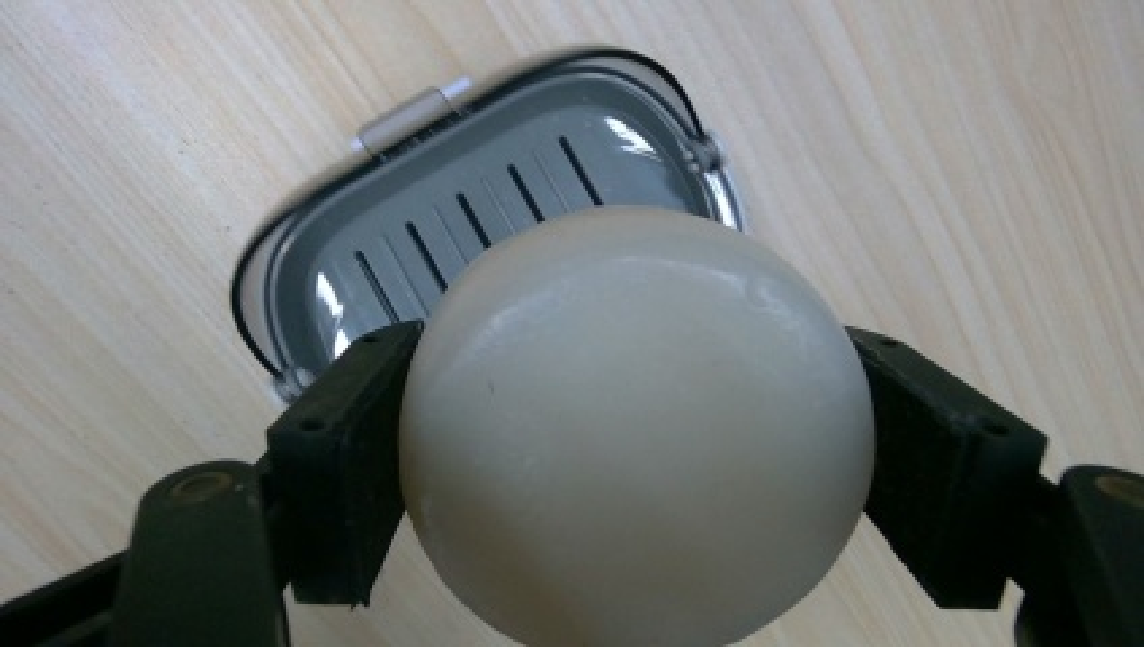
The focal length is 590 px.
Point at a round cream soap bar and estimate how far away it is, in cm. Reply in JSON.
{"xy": [635, 432], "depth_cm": 7.3}
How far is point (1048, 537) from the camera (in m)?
0.063
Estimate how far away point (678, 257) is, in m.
0.071
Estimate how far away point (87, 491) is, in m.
0.195
